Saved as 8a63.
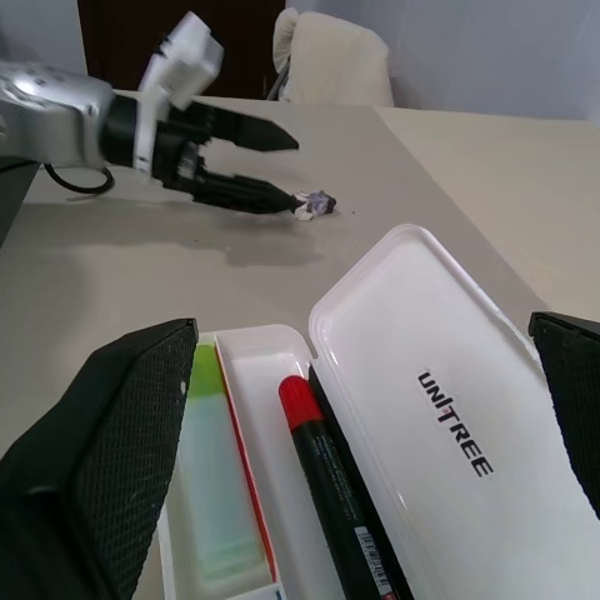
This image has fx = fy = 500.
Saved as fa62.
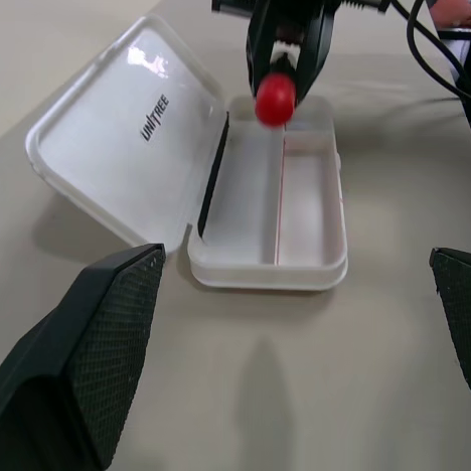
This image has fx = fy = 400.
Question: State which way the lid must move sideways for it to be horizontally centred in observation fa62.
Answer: right

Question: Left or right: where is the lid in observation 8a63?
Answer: right

